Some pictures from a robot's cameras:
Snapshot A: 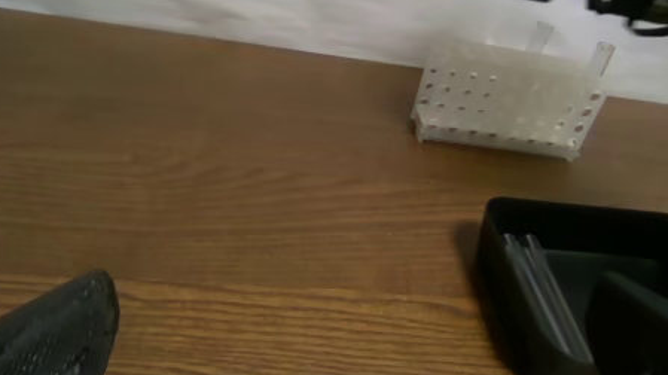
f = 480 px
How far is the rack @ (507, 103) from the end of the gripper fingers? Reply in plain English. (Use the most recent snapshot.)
roughly 16.7 inches

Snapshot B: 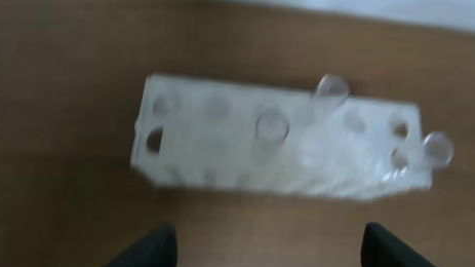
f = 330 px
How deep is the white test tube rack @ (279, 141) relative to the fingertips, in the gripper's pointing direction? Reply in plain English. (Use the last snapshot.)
Something like 4.3 inches.

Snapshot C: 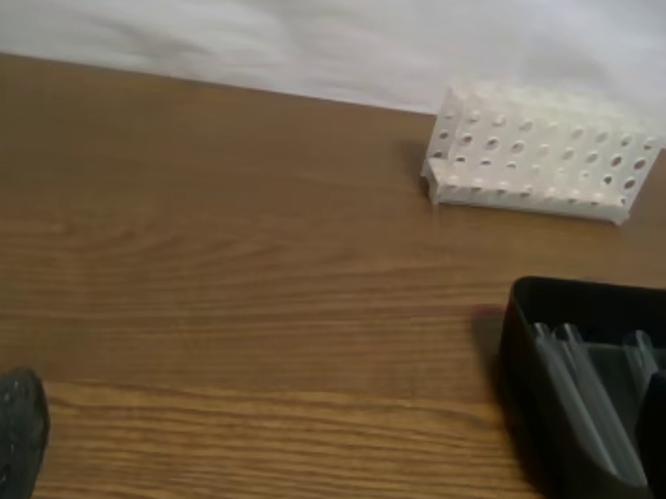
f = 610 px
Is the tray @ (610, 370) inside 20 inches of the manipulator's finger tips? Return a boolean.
True

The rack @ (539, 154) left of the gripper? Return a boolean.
False

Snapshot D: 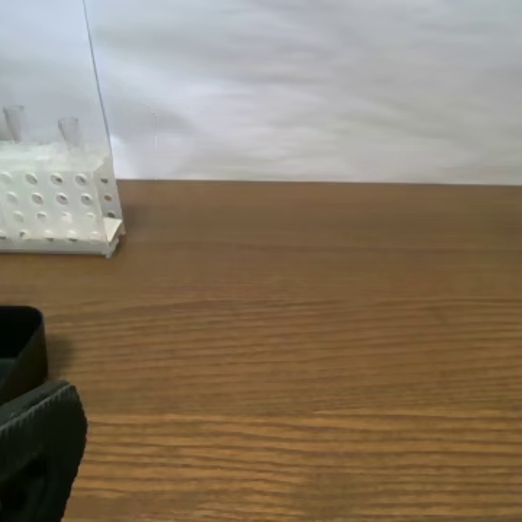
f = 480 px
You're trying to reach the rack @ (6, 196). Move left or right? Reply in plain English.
Easy: left.

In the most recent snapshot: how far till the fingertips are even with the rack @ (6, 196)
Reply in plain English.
Looks like 11.9 inches.

